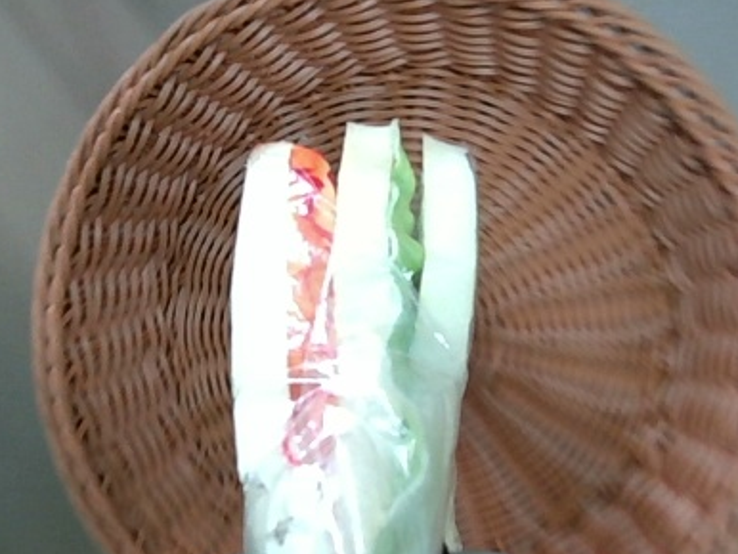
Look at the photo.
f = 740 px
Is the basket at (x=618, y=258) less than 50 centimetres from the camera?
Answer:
Yes
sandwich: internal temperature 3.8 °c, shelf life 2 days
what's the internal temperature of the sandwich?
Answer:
the sandwich's internal temperature is 3.8 °c.
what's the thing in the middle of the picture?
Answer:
a wrapped sandwich
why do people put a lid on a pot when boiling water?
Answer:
a lid traps the heat so the water boils faster.
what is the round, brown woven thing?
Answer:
it's a wicker basket.
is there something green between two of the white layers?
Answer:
yes, there is
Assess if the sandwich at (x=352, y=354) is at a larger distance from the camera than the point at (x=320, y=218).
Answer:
No
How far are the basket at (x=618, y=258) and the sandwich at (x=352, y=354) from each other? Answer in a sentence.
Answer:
Between the basket at (x=618, y=258) and the sandwich at (x=352, y=354), the distance is 20.8 centimetres.
